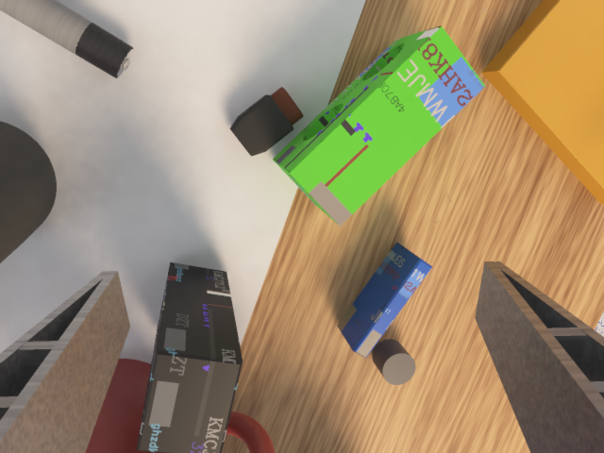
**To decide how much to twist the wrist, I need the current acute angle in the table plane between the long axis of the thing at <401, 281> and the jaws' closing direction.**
53 degrees

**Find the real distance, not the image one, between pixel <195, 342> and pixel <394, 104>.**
11.3 cm

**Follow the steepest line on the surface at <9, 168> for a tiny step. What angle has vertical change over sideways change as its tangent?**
89 degrees

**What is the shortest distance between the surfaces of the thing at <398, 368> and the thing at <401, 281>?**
1.8 cm

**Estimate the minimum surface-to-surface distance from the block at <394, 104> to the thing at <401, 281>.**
4.4 cm

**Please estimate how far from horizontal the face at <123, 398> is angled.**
90 degrees

